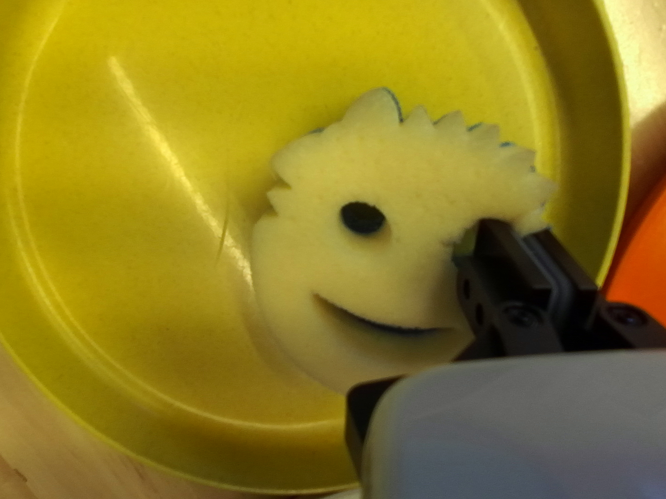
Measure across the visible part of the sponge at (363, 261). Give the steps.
Actual size ~ 9.8 cm
Endpoints: (297, 364), (460, 112)
Size in pixels = sqrt((460 - 297)**2 + (364 - 112)**2) = 300 px
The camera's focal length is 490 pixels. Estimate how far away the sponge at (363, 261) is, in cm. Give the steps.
Depth = focal length * actual size / size in pixels = 490 * 9.8 / 300 = 16.0 cm
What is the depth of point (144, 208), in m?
0.20
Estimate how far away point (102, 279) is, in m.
0.21
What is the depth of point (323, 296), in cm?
16.2
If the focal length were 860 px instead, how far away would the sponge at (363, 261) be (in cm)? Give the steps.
Depth = focal length * actual size / size in pixels = 860 * 9.8 / 300 = 28.1 cm
